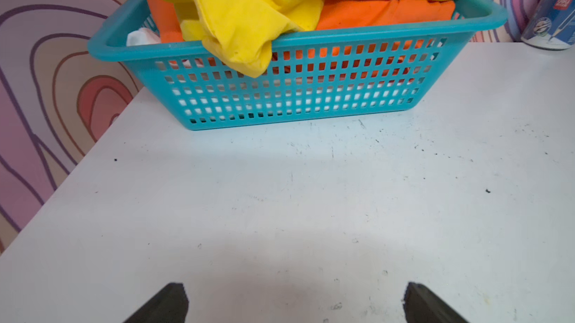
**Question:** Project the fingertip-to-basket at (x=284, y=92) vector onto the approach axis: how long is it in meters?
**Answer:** 0.178

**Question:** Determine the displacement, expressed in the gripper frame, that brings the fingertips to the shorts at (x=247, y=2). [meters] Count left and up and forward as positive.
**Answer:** +0.027, +0.106, +0.105

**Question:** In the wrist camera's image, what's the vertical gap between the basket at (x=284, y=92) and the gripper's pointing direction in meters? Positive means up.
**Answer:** +0.042

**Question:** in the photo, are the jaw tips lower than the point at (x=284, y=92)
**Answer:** yes

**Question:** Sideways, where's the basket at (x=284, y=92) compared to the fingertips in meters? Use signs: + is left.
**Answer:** +0.008

